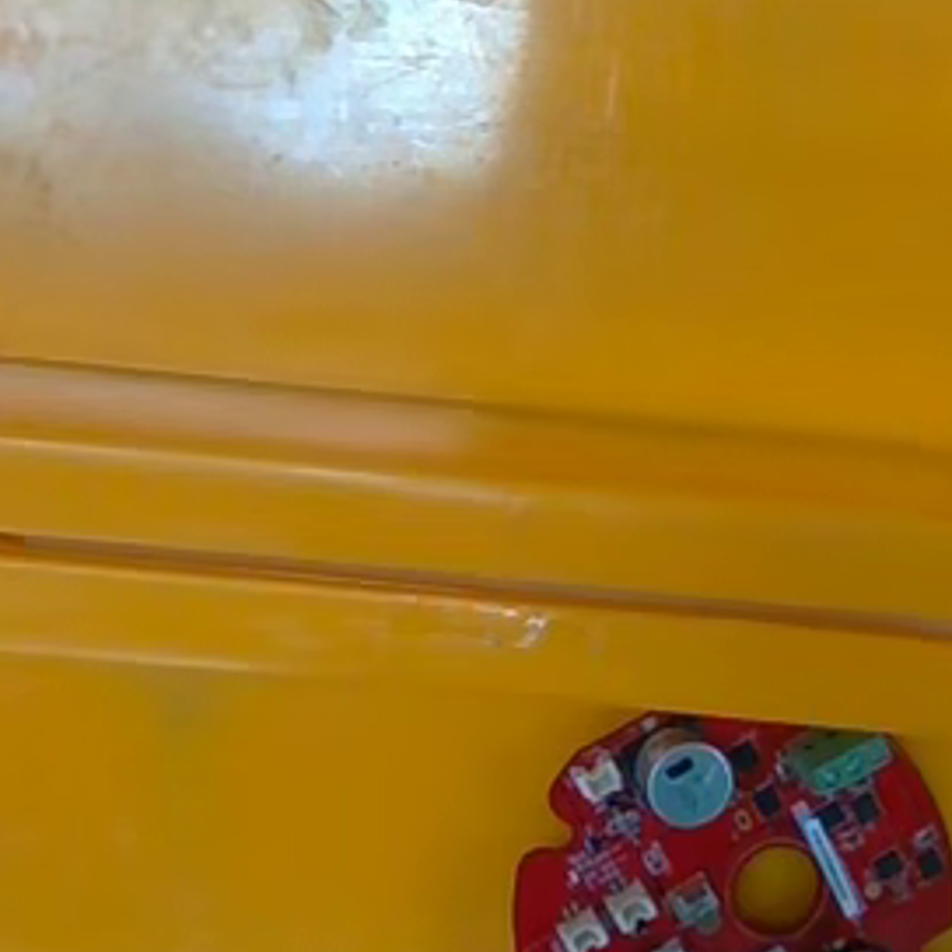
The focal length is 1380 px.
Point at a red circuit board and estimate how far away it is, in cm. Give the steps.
Position in the image: (883, 862)
Edges: (517, 900), (925, 941)
Apparent size = √((925 - 517)² + (941 - 900)²) = 410 px
Physical size ≈ 8.6 cm
Distance from the camera = focal length × physical size / apparent size = 1380 × 8.6 / 410 = 28.9 cm
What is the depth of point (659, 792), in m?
0.25
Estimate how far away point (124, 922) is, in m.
0.28
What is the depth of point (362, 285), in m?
0.25
